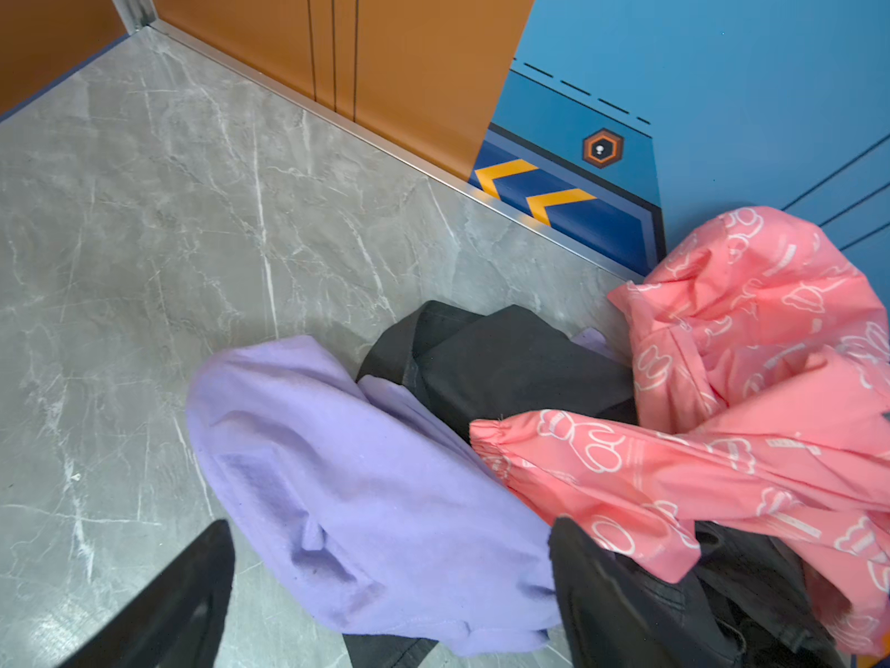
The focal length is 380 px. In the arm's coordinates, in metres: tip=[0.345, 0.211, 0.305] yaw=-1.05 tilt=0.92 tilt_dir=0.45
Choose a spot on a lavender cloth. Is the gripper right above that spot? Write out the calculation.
Lavender cloth: at (376, 516)
Where the gripper would land: (363, 522)
Error right in the image ≈ 0.010 m
Error up in the image ≈ 0.003 m
Image right, in the arm's axes = (cos(yaw), sin(yaw)) = (cos(-1.05), sin(-1.05)) = (0.498, -0.867)
Image up, in the arm's axes = (-sin(yaw), cos(yaw)) = (0.867, 0.498)
Move = error right × image right + error up × image up = 0.010 × (0.498, -0.867) + 0.003 × (0.867, 0.498) = (0.008, -0.007) m
Target = tip + move = (0.345, 0.211) + (0.008, -0.007) = (0.353, 0.204) m
Length of the move = √(0.008² + (-0.007)²) = 0.011 m
Lined up (within 0.02 m)? 0.011 < 0.02, so yes
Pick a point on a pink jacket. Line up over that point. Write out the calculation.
Pink jacket: at (769, 448)
Where the gripper would land: (363, 522)
Error right in the image ≈ 0.278 m
Error up in the image ≈ 0.041 m
Image right, in the arm's axes = (cos(yaw), sin(yaw)) = (cos(-1.05), sin(-1.05)) = (0.498, -0.867)
Image up, in the arm's axes = (-sin(yaw), cos(yaw)) = (0.867, 0.498)
Move = error right × image right + error up × image up = 0.278 × (0.498, -0.867) + 0.041 × (0.867, 0.498) = (0.174, -0.221) m
Target = tip + move = (0.345, 0.211) + (0.174, -0.221) = (0.519, -0.010) m
Length of the move = √(0.174² + (-0.221)²) = 0.281 m
Lined up already (within 0.02 m)? 0.281 ≥ 0.02, so no
